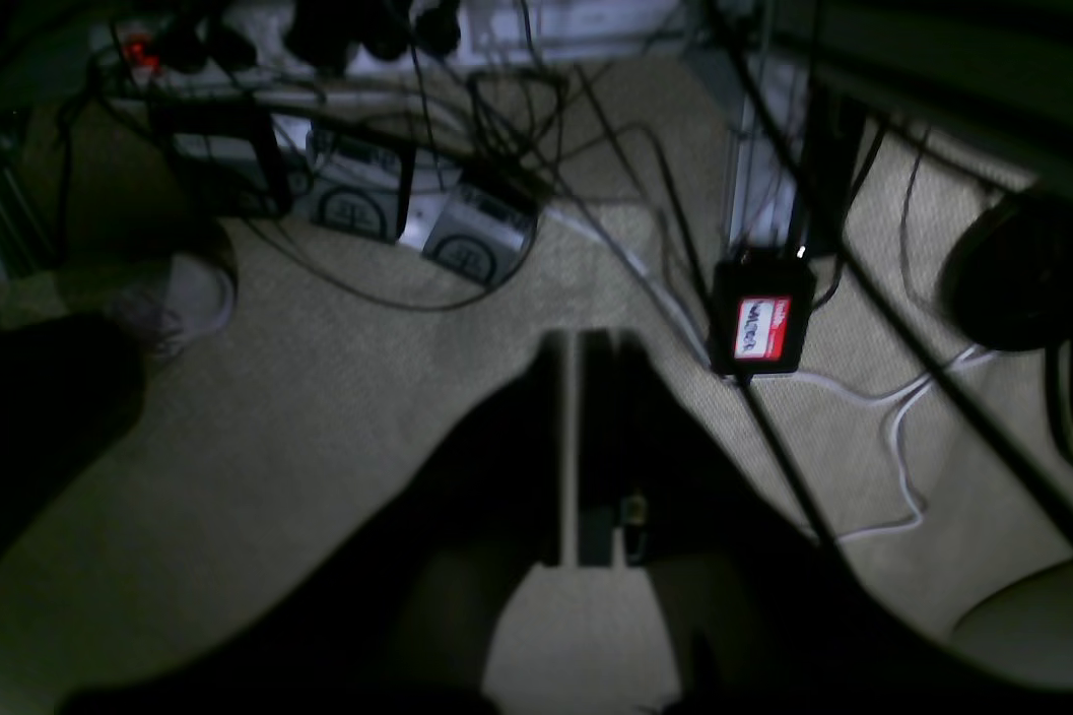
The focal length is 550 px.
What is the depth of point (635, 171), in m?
0.58
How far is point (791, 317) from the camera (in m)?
0.60
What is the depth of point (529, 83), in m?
0.54
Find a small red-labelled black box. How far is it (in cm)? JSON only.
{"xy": [764, 287], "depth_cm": 58.6}
